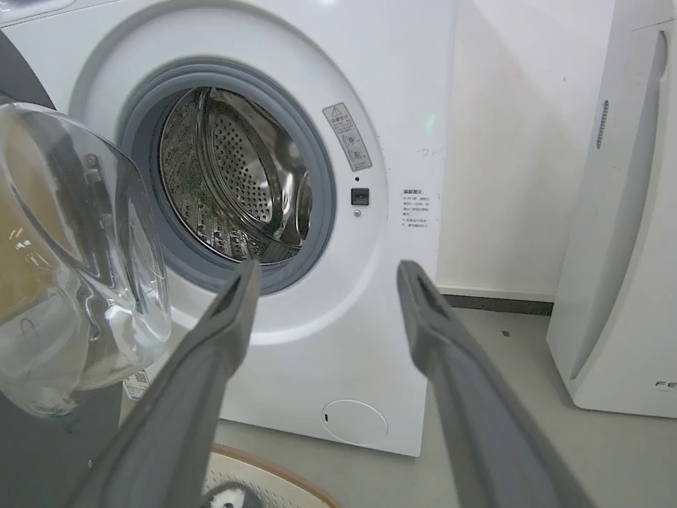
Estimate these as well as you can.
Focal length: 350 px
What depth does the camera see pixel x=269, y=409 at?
62.5 cm
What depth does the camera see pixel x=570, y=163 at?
79.9 cm
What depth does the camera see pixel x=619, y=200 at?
54.0 cm
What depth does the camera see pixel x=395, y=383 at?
53.0 cm
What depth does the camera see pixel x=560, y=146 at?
79.1 cm
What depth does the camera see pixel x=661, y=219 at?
49.3 cm
